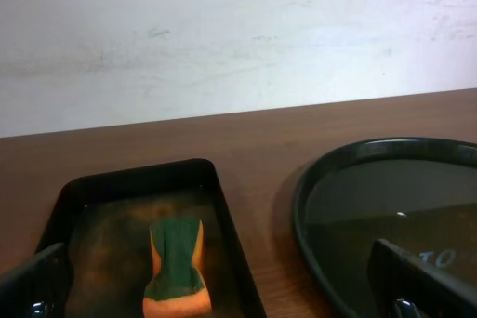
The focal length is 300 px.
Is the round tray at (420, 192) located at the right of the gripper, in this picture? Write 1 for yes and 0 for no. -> 1
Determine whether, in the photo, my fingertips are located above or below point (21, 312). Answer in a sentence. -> The fingertips appear above point (21, 312) in the photo.
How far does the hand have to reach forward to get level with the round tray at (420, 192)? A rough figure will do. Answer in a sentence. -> Moving straight along its axis, the tool tip reaches the level of the round tray at (420, 192) after 24 centimetres.
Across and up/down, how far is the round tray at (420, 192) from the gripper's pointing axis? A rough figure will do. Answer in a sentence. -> It's 25 centimetres to the right and 14 centimetres down in the gripper's frame.
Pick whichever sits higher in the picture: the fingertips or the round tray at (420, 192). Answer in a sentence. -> The round tray at (420, 192) is higher in the picture.
